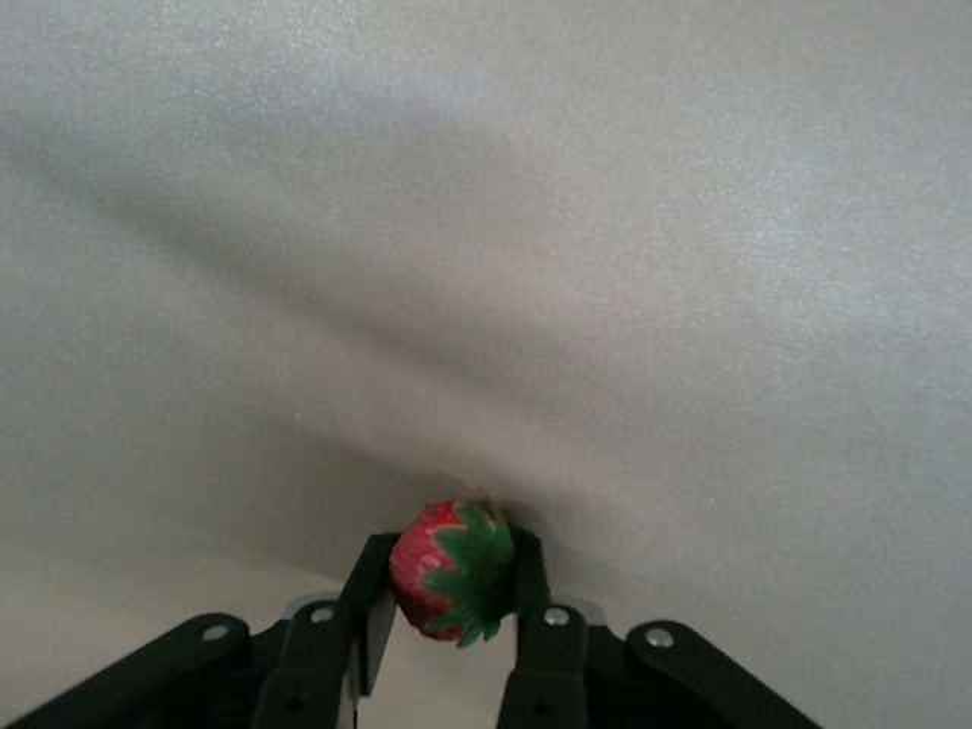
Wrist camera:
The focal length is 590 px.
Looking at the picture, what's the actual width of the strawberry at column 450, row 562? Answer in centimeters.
2.8 centimeters

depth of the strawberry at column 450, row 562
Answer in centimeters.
13.4 centimeters

